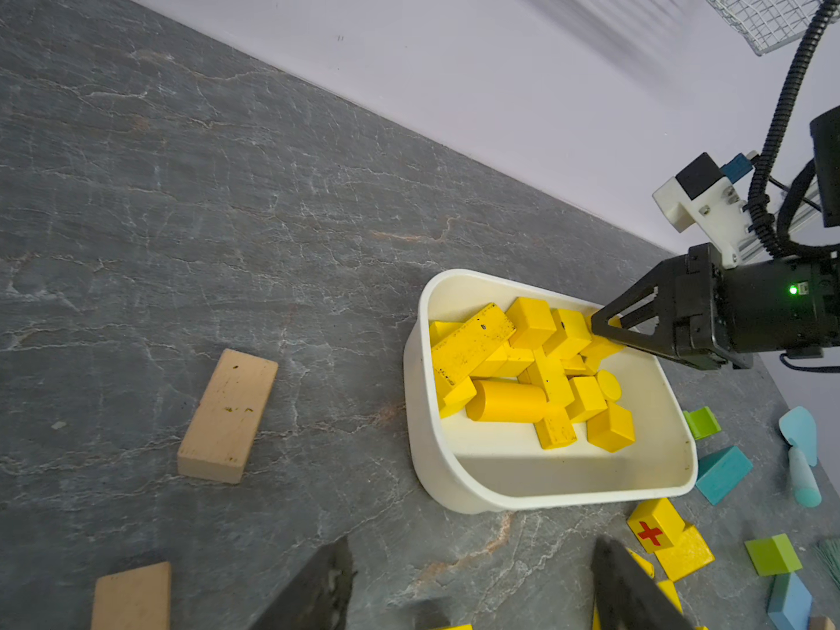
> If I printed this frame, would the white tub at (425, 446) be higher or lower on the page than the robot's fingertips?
higher
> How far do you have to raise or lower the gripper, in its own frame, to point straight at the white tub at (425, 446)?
2.8 in down
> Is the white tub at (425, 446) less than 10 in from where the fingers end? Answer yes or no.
yes
